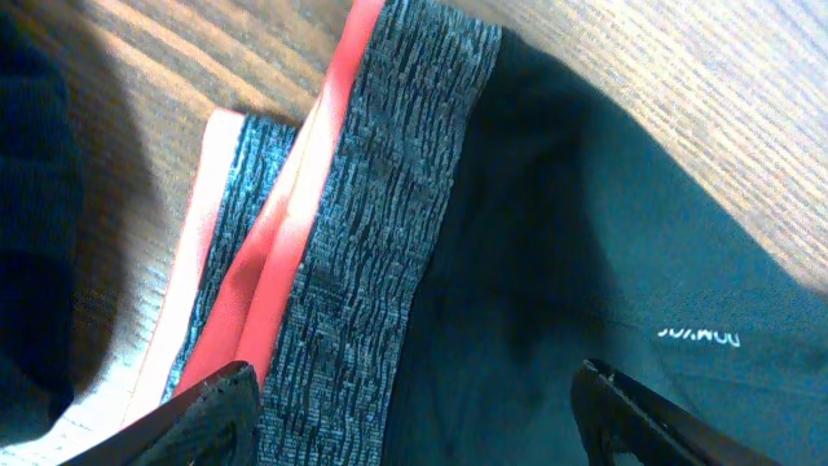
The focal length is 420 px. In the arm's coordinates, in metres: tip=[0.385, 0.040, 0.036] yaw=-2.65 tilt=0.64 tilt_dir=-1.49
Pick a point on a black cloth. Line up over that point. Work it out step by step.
Black cloth: at (39, 149)
Going straight down, the gripper lands at: (380, 355)
Gap right in the image ≈ -0.088 m
Gap up in the image ≈ 0.053 m
Image right, in the arm's axes = (cos(yaw), sin(yaw)) = (cos(-2.65), sin(-2.65)) = (-0.882, -0.472)
Image up, in the arm's axes = (-sin(yaw), cos(yaw)) = (0.472, -0.882)
Move = gap right × image right + gap up × image up = -0.088 × (-0.882, -0.472) + 0.053 × (0.472, -0.882) = (0.103, -0.005) m
Target = tip + move = (0.385, 0.040) + (0.103, -0.005) = (0.488, 0.035) m
Distance to move = √(0.103² + (-0.005)²) = 0.103 m
Lined up before moving (within 0.02 m)? 0.103 ≥ 0.02, so no
